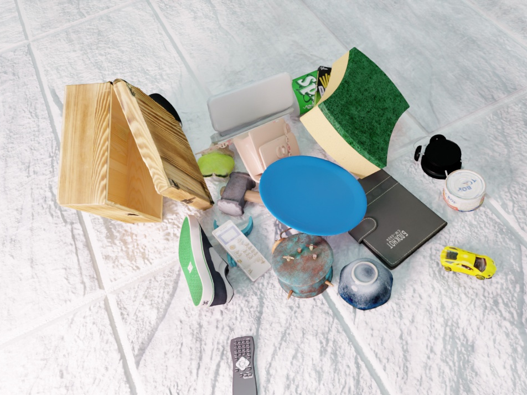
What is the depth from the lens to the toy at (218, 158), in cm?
120.8
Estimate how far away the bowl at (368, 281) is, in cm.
98.1
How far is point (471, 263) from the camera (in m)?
0.975
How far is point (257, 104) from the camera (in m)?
1.131
